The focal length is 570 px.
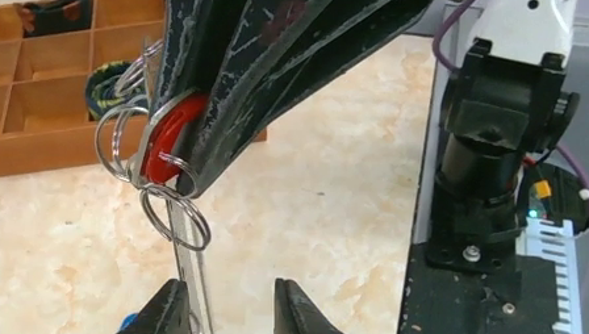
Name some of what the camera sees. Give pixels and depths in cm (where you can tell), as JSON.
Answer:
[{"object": "red key", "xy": [166, 150], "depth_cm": 12.6}, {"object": "keyring", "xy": [176, 217]}]

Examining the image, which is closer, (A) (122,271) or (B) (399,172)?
(A) (122,271)

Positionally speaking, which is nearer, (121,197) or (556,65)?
(556,65)

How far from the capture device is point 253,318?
1.441 ft

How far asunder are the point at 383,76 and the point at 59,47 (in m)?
0.370

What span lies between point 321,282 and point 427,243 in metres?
0.097

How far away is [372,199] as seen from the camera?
533 mm

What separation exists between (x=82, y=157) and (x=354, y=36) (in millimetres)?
462

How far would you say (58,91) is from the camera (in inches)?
23.29

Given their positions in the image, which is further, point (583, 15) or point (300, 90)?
point (583, 15)

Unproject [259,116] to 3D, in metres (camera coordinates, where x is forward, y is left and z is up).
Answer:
(0.143, 0.009, 0.012)

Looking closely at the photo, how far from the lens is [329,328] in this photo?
109mm

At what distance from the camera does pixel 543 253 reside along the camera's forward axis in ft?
1.600

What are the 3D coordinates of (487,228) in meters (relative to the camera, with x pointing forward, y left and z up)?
(0.486, -0.157, -0.052)

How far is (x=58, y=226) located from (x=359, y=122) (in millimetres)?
319

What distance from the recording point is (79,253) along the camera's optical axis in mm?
479

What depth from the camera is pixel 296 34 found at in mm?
108

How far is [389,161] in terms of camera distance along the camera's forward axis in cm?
56.8
